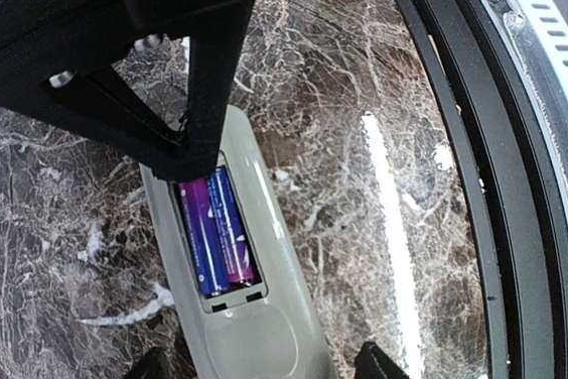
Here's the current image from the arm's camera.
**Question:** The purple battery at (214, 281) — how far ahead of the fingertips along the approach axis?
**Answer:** Close to 28 millimeters.

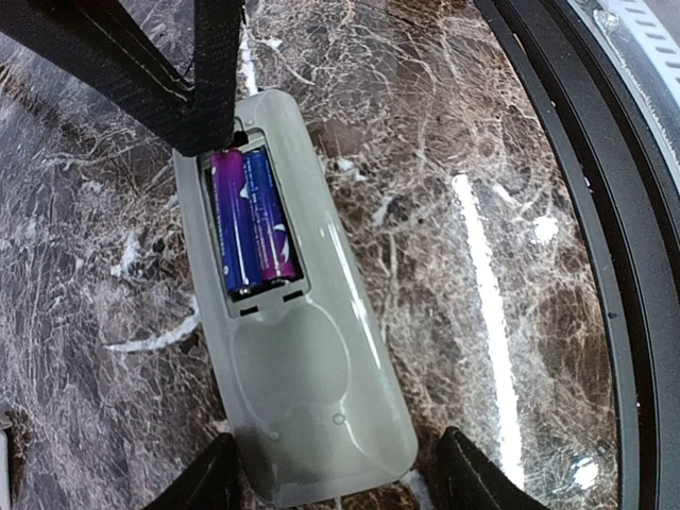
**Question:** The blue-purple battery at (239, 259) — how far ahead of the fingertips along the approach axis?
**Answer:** Close to 24 millimeters.

